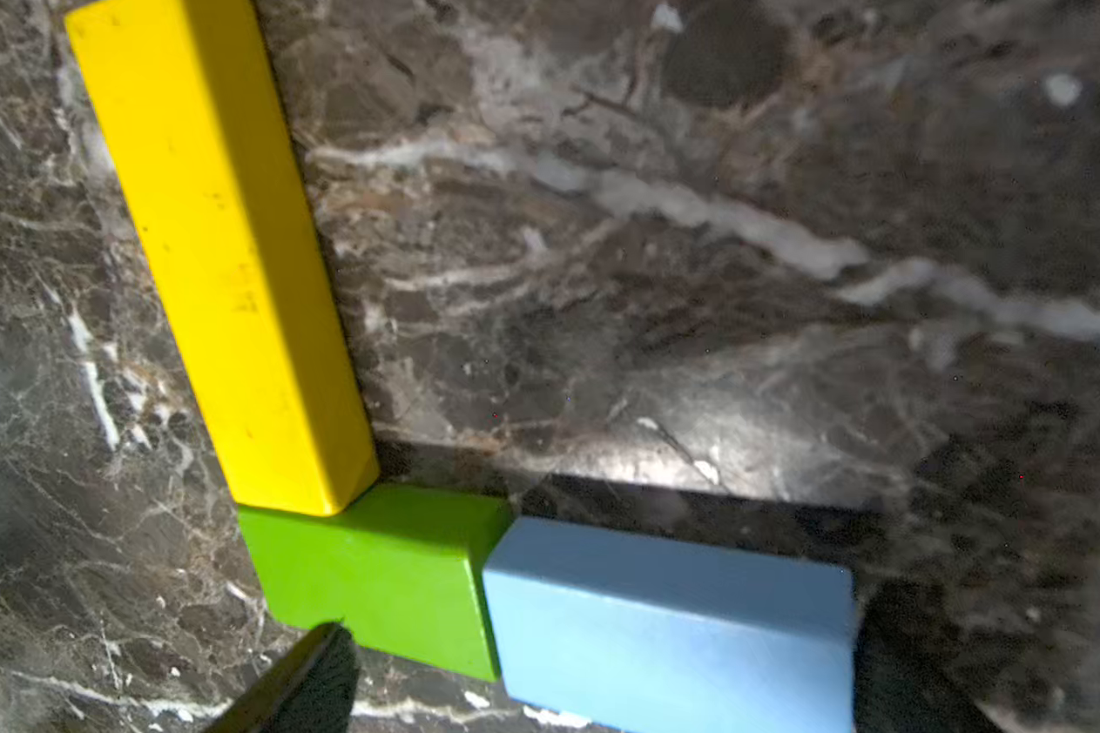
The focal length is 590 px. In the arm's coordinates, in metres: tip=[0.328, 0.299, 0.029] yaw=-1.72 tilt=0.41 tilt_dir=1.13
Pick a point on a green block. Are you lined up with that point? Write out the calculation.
Green block: pixel (377, 567)
Spot straight below the gripper: (602, 642)
Gap right in the picture ~ -0.044 m
Gap up in the picture ~ -0.001 m
Picture right, in the arm's axes = (cos(yaw), sin(yaw)) = (cos(-1.72), sin(-1.72)) = (-0.149, -0.989)
Picture up, in the arm's axes = (-sin(yaw), cos(yaw)) = (0.989, -0.149)
Move = gap right * picture right + gap up * picture up = -0.044 * (-0.149, -0.989) + (-0.001) * (0.989, -0.149) = (0.006, 0.044) m
Goal = tip + move = (0.328, 0.299) + (0.006, 0.044) = (0.334, 0.343) m
Distance to move = sqrt(0.006**2 + 0.044**2) = 0.044 m
Lined up (within 0.02 m)? 0.044 >= 0.02, so no
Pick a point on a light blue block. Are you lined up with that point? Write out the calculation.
Light blue block: pixel (685, 642)
Spot straight below the gripper: (602, 642)
Gap right in the picture ~ 0.013 m
Gap up in the picture ~ 0.006 m
Picture right, in the arm's axes = (cos(yaw), sin(yaw)) = (cos(-1.72), sin(-1.72)) = (-0.149, -0.989)
Picture up, in the arm's axes = (-sin(yaw), cos(yaw)) = (0.989, -0.149)
Move = gap right * picture right + gap up * picture up = 0.013 * (-0.149, -0.989) + 0.006 * (0.989, -0.149) = (0.004, -0.014) m
Goal = tip + move = (0.328, 0.299) + (0.004, -0.014) = (0.332, 0.285) m
Distance to move = sqrt(0.004**2 + (-0.014)**2) = 0.015 m
Lined up (within 0.02 m)? 0.015 < 0.02, so yes
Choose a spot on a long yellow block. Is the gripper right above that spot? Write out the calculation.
Long yellow block: pixel (168, 48)
Spot straight below the gripper: (602, 642)
Gap right in the picture ~ -0.071 m
Gap up in the picture ~ 0.083 m
Picture right, in the arm's axes = (cos(yaw), sin(yaw)) = (cos(-1.72), sin(-1.72)) = (-0.149, -0.989)
Picture up, in the arm's axes = (-sin(yaw), cos(yaw)) = (0.989, -0.149)
Move = gap right * picture right + gap up * picture up = -0.071 * (-0.149, -0.989) + 0.083 * (0.989, -0.149) = (0.093, 0.058) m
Goal = tip + move = (0.328, 0.299) + (0.093, 0.058) = (0.421, 0.357) m
Distance to move = sqrt(0.093**2 + 0.058**2) = 0.110 m
Lined up (within 0.02 m)? 0.110 >= 0.02, so no
